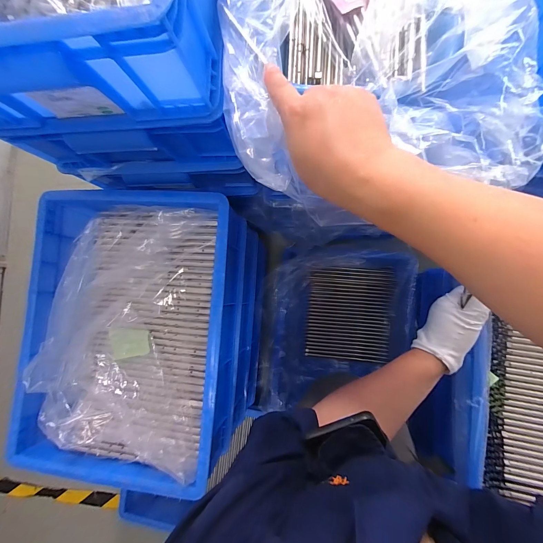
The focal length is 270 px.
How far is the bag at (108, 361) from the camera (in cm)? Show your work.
Opposite edges: (127, 206), (106, 458)
True size ≈ 36.0 cm
Size in pixels = sqrt((127 - 106)^2 + (458 - 206)^2) = 253 px
Distance = focal length * true size / size in pixels = 270 * 36.0 / 253 = 38.4 cm
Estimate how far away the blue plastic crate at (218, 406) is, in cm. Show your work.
Opposite edges: (134, 190), (134, 490)
True size ≈ 46.4 cm
Size in pixels = 490 - 190 = 300 px
Distance = focal length * true size / size in pixels = 270 * 46.4 / 300 = 41.8 cm
